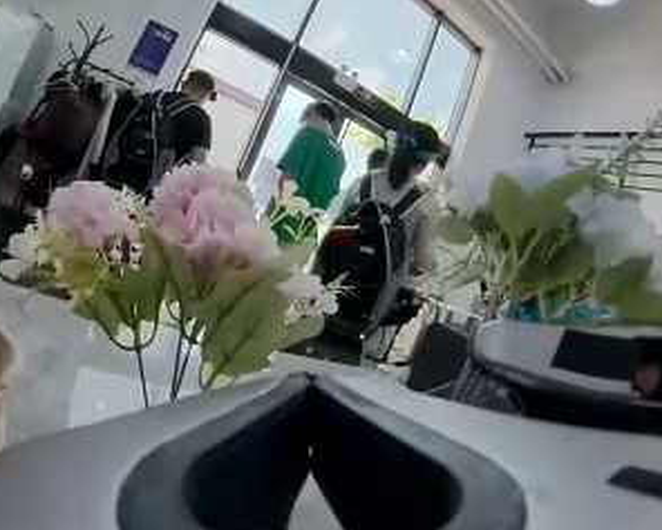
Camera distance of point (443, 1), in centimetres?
approx. 374.4 centimetres
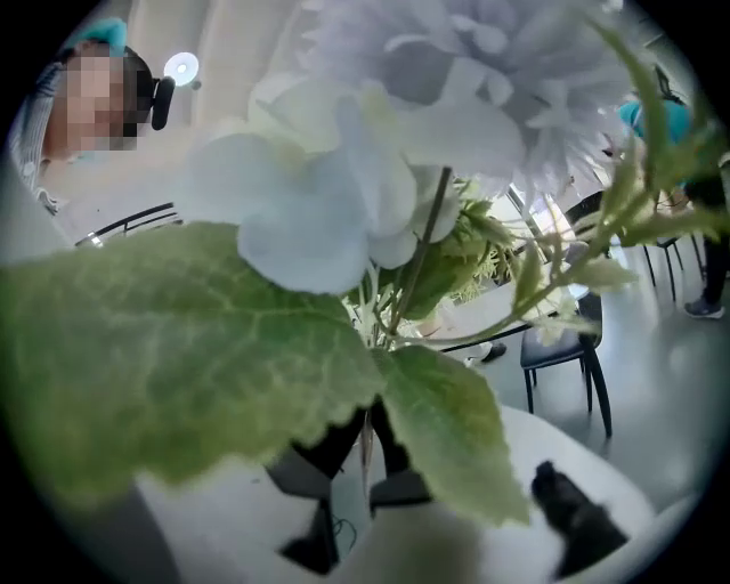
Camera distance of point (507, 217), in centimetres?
approx. 277.1 centimetres
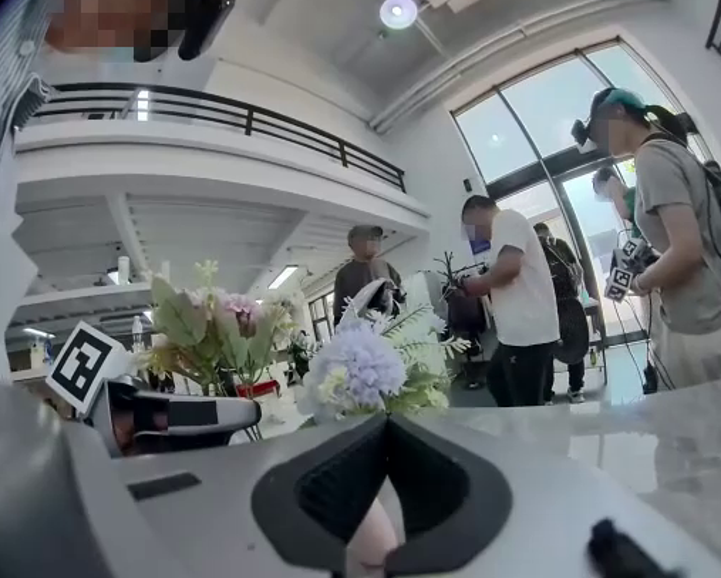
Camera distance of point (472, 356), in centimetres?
approx. 258.7 centimetres
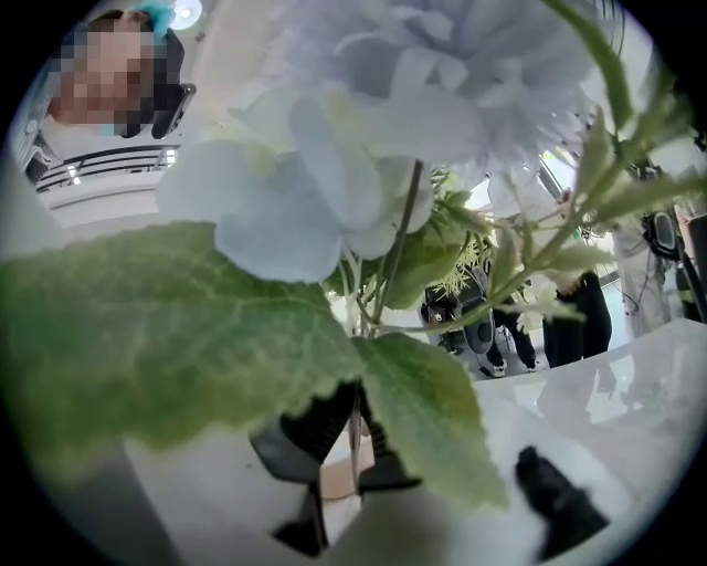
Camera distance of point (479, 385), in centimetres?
approx. 40.2 centimetres
